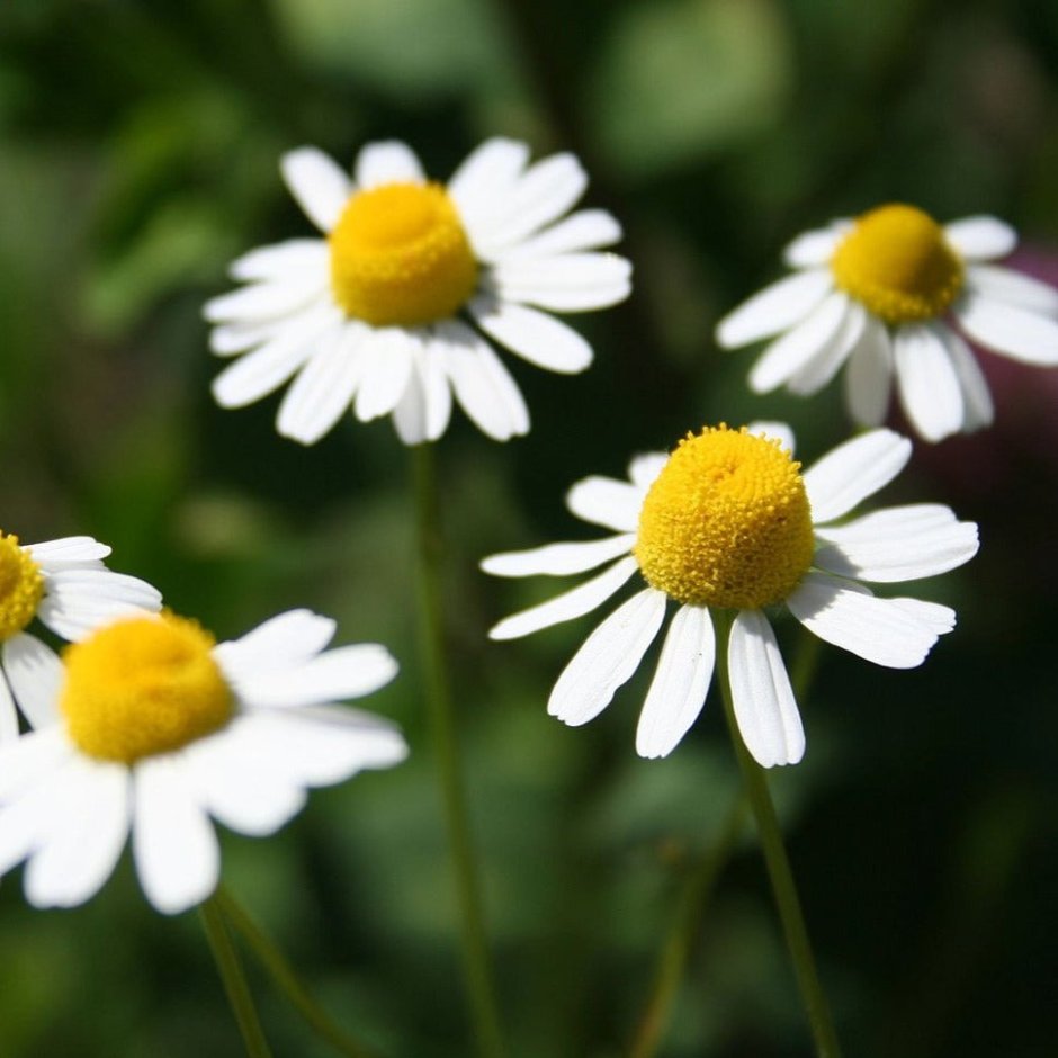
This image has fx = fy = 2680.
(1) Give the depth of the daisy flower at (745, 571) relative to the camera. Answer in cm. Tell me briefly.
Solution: About 12.2 cm.
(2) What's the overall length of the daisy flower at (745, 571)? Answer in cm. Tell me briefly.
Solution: Around 2.3 cm long.
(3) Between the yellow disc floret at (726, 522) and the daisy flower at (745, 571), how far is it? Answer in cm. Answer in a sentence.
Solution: It's about 0.3 cm.
